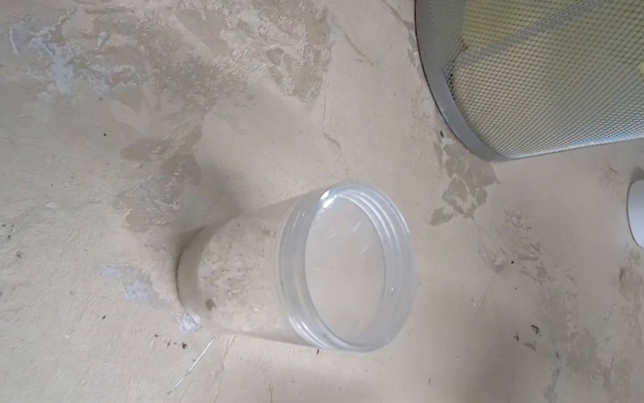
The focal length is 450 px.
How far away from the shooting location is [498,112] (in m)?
0.40

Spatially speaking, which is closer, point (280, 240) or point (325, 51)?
point (280, 240)

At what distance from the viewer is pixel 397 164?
14.89 inches

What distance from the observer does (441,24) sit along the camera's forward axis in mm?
405

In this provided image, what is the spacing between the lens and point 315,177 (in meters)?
0.32

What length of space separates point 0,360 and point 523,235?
46.7 cm

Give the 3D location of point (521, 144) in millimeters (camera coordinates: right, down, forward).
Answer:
(171, -44, 419)

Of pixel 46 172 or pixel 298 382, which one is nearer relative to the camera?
pixel 46 172

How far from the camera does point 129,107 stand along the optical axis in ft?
0.80

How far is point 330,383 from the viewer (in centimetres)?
31.2

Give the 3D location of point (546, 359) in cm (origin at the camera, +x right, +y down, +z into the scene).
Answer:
(23.9, 16.2, 50.0)

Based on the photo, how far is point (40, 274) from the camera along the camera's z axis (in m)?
0.21

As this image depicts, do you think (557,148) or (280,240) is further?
(557,148)

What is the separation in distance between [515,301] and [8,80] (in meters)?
0.46

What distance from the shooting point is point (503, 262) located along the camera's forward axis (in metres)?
0.46

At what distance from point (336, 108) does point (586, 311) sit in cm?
42.6

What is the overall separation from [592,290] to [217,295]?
533 millimetres

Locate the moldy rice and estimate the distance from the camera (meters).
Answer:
(244, 274), 0.192 meters
